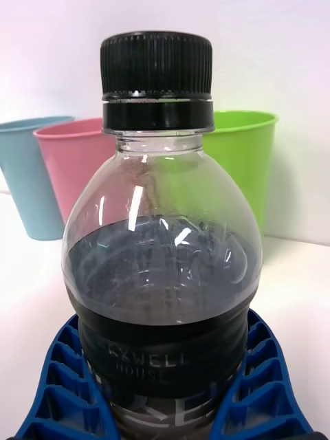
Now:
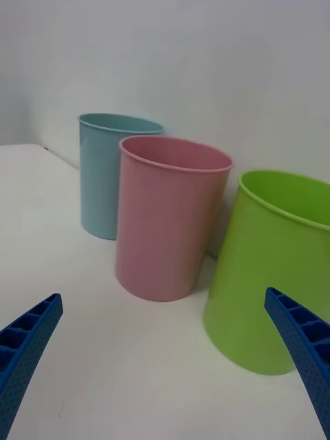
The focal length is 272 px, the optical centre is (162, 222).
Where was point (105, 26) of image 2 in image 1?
out of view
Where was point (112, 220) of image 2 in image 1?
[55, 217]
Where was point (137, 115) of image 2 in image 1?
[45, 115]
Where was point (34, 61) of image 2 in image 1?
out of view
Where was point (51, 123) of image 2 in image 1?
out of view
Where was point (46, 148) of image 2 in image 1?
out of view
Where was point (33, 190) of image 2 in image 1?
out of view
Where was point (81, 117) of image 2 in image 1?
out of view
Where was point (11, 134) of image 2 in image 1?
out of view
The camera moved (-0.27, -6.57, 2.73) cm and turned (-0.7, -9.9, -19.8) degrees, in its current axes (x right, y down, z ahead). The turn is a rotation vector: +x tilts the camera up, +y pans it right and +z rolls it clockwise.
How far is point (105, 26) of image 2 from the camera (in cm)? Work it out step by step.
Match in image 1: out of view, so can't triangulate
Depth by eye ~ 60.3 cm
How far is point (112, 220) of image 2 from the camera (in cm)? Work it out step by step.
Match in image 1: (55, 217)
Lens distortion: small
Without the rotation = (55, 217) rotated by (0.7, 9.9, 19.8) degrees = (113, 188)
Disparity in y = 188 - 220 = -32 px
Pixels from centre = 188 - 222 = -34 px
Depth = (focal length * move down - pixels from centre * move ahead) / disparity = (272 * (-6.57) - (-34) * 2.73) / (-32) = (-1787.04 - (-92.82)) / (-32) = -1694.22 / (-32) = 52.9 cm
